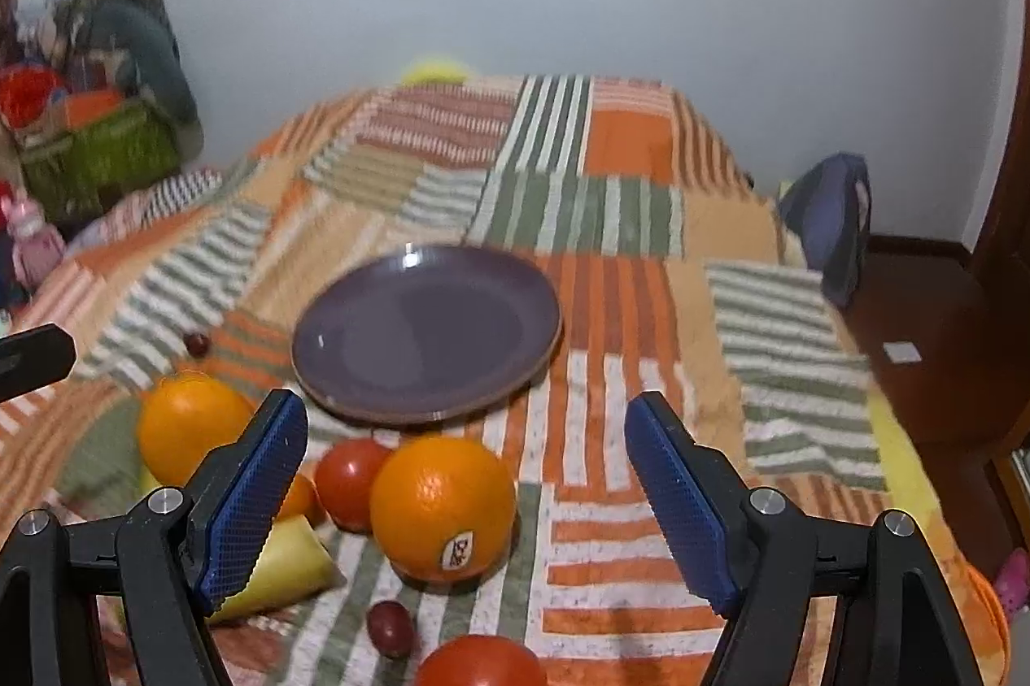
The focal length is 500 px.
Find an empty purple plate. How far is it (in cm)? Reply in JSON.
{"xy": [427, 336], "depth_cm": 35.3}
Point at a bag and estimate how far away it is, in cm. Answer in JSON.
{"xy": [832, 223], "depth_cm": 111.5}
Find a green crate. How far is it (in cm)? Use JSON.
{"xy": [96, 154], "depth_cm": 120.4}
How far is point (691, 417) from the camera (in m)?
0.269
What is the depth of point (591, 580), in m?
0.188
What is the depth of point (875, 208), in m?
1.334
